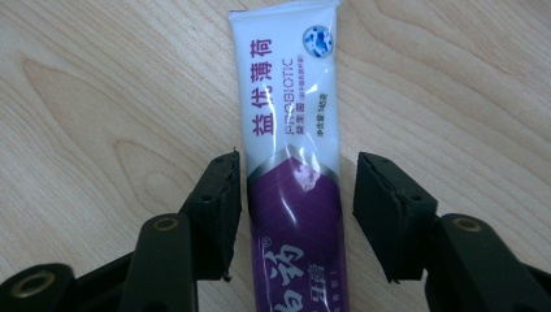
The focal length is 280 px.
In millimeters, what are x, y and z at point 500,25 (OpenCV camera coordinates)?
(97, -56, 119)

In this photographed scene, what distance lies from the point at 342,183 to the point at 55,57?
0.456ft

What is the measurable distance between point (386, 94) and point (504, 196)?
6.4 cm

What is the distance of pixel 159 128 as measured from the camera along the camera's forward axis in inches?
4.80

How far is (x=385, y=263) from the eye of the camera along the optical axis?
0.078 meters

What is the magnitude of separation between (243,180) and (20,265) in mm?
106

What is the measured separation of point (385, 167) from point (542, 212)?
0.084 m

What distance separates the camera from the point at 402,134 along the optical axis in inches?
4.64

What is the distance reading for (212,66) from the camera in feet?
0.403

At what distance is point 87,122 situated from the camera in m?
0.123

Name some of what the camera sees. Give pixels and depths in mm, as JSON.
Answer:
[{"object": "toothpaste tube", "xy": [293, 170], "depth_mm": 100}]

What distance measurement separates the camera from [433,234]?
68 mm

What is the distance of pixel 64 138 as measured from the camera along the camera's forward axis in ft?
0.404

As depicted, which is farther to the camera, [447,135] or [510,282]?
[447,135]

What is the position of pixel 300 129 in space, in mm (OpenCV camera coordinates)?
(10, -10, 103)

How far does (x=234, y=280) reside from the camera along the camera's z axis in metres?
0.117

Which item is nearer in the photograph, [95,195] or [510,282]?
[510,282]

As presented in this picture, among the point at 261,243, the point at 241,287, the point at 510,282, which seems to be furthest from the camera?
the point at 241,287
